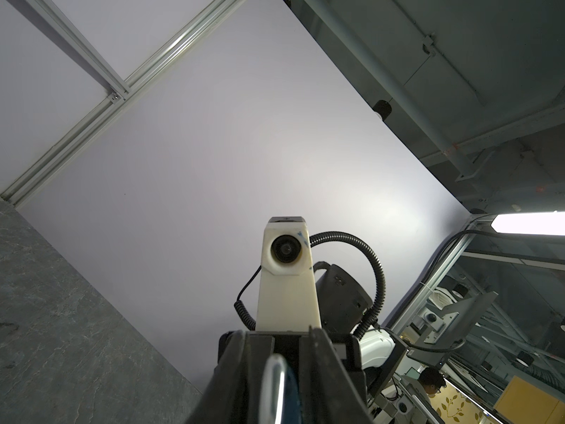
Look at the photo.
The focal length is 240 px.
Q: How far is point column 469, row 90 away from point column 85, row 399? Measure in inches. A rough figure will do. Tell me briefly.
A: Straight line: 128 inches.
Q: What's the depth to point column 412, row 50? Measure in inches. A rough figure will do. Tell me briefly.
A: About 100 inches.
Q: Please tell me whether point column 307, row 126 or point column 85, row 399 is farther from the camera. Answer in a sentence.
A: I think point column 307, row 126.
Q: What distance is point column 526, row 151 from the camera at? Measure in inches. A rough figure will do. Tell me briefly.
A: About 90 inches.
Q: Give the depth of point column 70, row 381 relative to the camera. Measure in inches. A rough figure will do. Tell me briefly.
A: Roughly 15 inches.
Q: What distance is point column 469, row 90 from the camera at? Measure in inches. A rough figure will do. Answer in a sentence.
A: Its depth is about 94 inches.
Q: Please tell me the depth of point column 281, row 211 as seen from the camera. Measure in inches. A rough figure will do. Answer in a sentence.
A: I'd say 29 inches.
